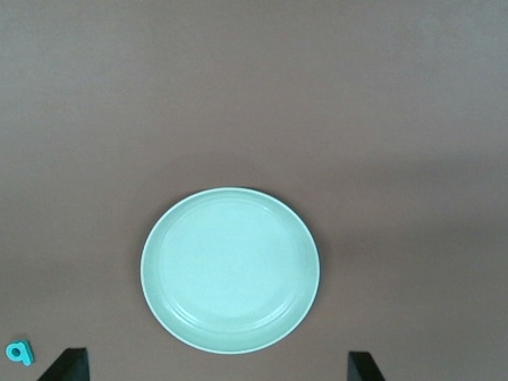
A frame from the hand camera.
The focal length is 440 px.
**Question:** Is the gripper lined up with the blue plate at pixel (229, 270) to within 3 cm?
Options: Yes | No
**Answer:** No

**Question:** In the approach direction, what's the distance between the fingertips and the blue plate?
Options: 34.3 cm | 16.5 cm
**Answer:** 34.3 cm

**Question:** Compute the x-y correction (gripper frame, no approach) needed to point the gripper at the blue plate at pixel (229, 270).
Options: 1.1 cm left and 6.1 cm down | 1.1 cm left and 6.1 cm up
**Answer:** 1.1 cm left and 6.1 cm down

